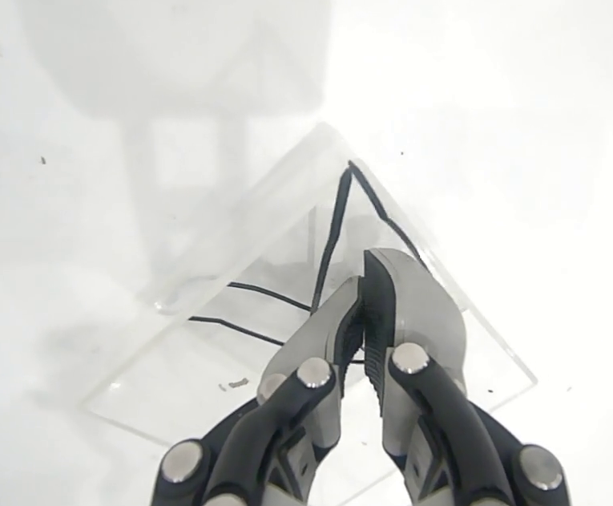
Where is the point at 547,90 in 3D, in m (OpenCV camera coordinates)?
(0.076, -0.051, 0.104)

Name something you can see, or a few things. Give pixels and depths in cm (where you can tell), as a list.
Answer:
- white table (577, 78): 10.3 cm
- shallow clear plastic tray (195, 351)

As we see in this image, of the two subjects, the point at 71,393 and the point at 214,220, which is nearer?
the point at 214,220

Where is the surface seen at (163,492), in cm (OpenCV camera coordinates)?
(-2.6, 4.5, 6.9)

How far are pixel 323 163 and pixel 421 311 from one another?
5.4cm

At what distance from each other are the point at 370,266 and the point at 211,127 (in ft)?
0.203

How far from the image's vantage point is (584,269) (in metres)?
0.133

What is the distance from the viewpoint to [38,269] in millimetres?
126

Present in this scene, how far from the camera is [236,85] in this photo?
4.09 inches

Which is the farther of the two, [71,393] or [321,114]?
[71,393]

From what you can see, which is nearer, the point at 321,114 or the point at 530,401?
the point at 321,114

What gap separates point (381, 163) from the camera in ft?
0.372

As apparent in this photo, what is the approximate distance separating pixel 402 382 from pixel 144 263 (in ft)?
0.301

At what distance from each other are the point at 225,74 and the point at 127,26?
0.023 metres

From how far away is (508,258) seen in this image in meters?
0.130

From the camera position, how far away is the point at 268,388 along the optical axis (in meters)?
0.085

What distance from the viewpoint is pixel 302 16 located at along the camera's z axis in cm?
9.7

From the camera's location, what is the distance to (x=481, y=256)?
0.423 feet
